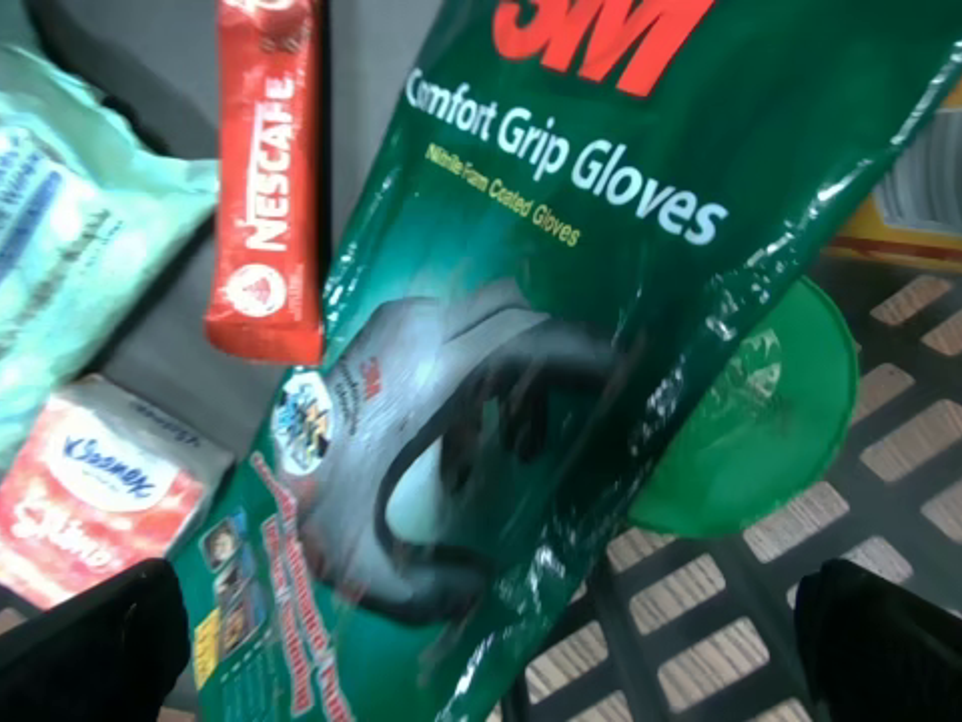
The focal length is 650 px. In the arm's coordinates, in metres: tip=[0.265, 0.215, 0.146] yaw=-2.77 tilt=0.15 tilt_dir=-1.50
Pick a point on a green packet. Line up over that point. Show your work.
Green packet: at (640, 147)
Where the gripper would land: (488, 475)
Offset right in the picture ≈ 0.028 m
Offset up in the picture ≈ 0.062 m
Picture right, in the arm's axes = (cos(yaw), sin(yaw)) = (cos(-2.77), sin(-2.77)) = (-0.932, -0.363)
Picture up, in the arm's axes = (-sin(yaw), cos(yaw)) = (0.363, -0.932)
Move = offset right · picture right + offset up · picture up = 0.028 · (-0.932, -0.363) + 0.062 · (0.363, -0.932) = (-0.004, -0.068) m
Goal = tip + move = (0.265, 0.215) + (-0.004, -0.068) = (0.261, 0.147) m
Length of the move = √((-0.004)² + (-0.068)²) = 0.068 m
Lined up before the move (within 0.02 m)? 0.068 ≥ 0.02, so no
